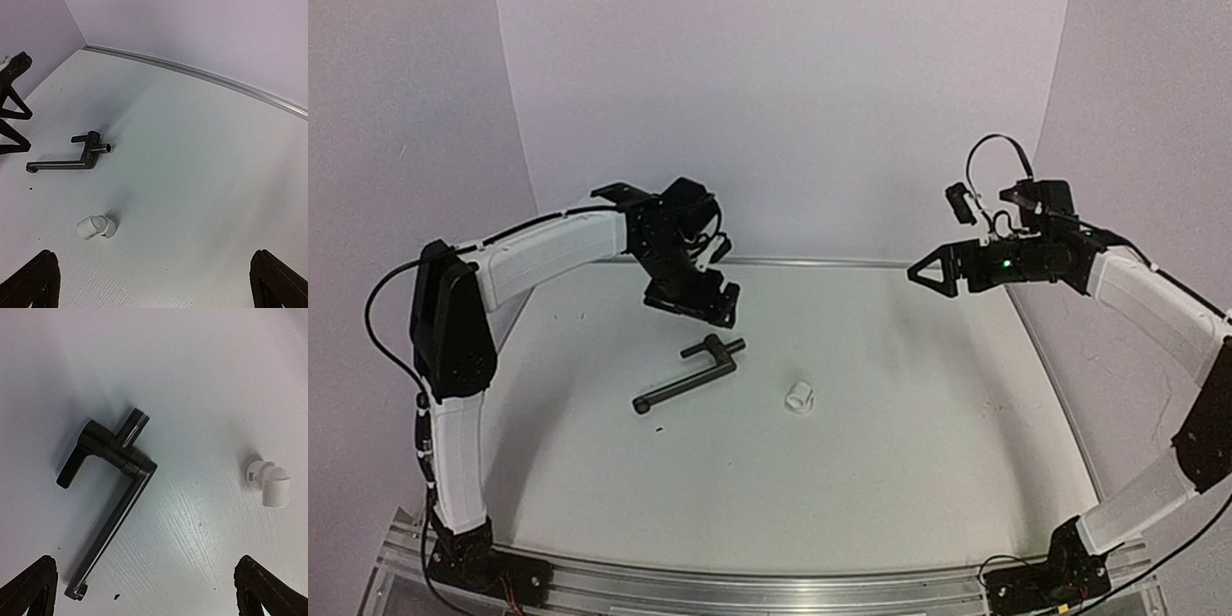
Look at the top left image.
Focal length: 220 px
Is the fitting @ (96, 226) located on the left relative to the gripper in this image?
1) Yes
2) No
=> 1)
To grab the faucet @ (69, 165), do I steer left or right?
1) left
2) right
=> 1)
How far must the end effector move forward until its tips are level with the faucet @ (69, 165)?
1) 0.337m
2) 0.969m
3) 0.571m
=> 1)
